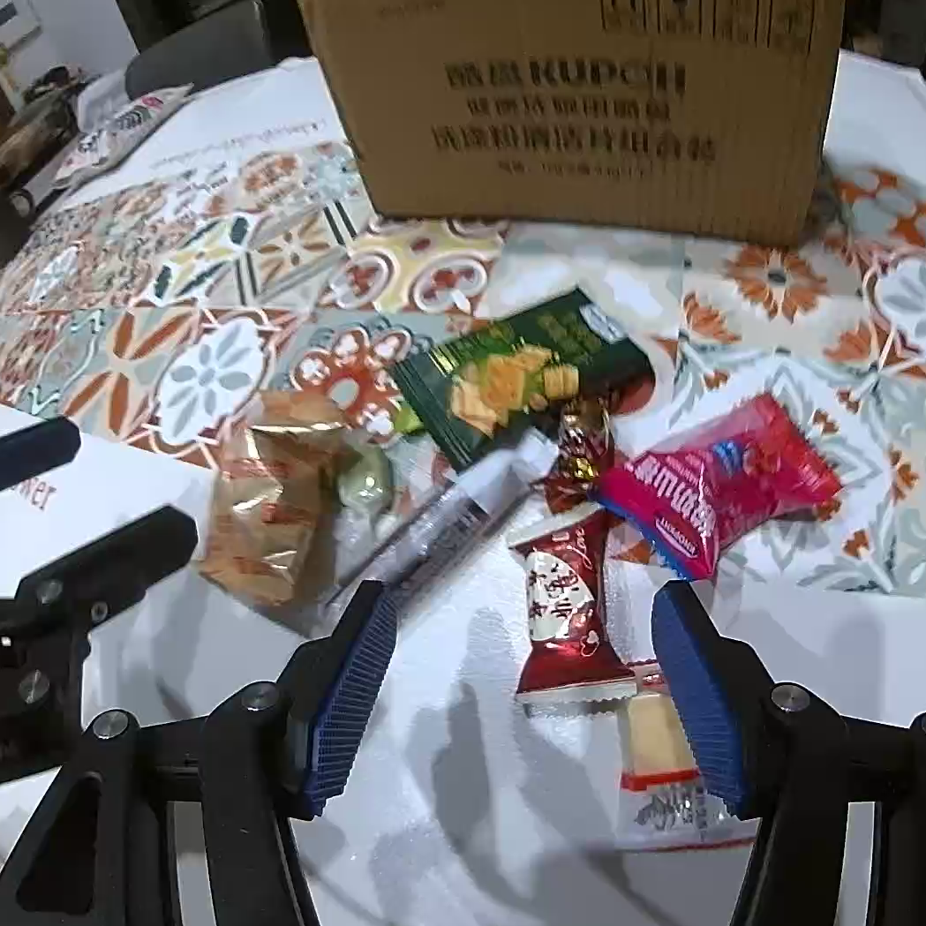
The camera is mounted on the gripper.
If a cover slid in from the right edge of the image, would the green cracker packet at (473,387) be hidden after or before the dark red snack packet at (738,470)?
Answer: After
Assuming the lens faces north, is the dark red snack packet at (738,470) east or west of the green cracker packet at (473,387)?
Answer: East
